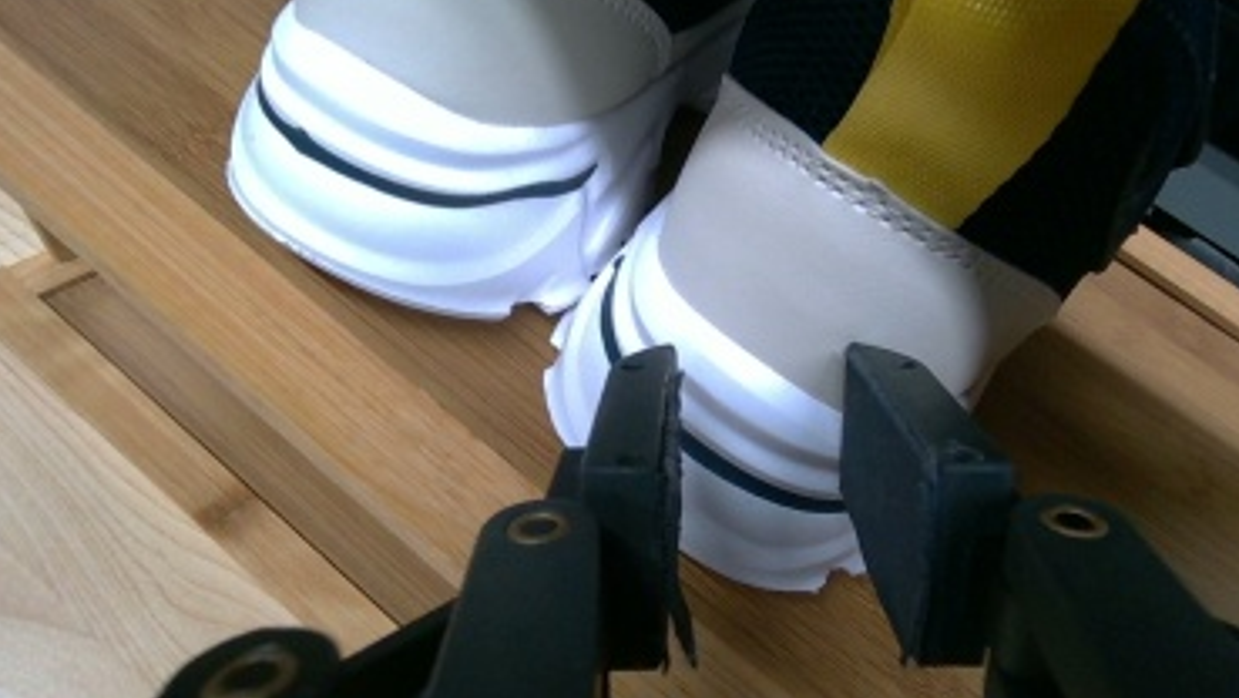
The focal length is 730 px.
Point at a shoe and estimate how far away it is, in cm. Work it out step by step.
Position in the image: (951, 129)
Edge pixels: (724, 86), (1040, 325)
Size in the image = sqrt((1040 - 724)^2 + (325 - 86)^2) = 396 px
Actual size ≈ 5.1 cm
Depth = focal length * actual size / size in the image = 730 * 5.1 / 396 = 9.4 cm
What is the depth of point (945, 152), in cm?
9.1
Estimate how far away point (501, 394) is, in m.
0.141
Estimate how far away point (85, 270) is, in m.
0.321
